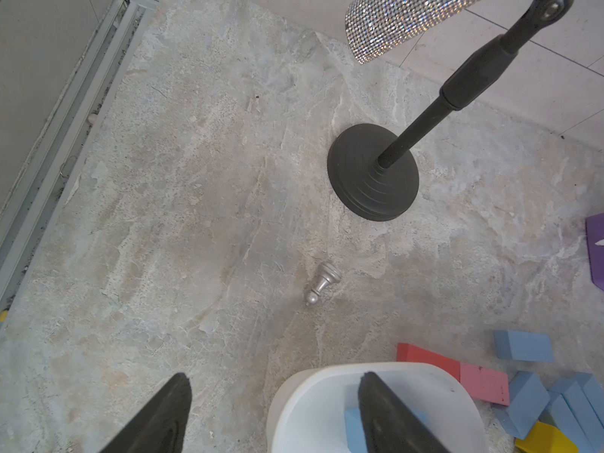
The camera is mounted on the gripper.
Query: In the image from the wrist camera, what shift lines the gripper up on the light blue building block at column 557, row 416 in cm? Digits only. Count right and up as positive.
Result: (28.5, -17.7)
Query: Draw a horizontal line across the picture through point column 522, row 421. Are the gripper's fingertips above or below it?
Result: above
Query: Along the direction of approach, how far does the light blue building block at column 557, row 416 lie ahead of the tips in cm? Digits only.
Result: 8.9
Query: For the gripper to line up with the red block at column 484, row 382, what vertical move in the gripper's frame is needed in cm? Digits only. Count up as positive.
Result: -13.9
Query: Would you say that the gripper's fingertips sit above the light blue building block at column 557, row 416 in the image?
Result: yes
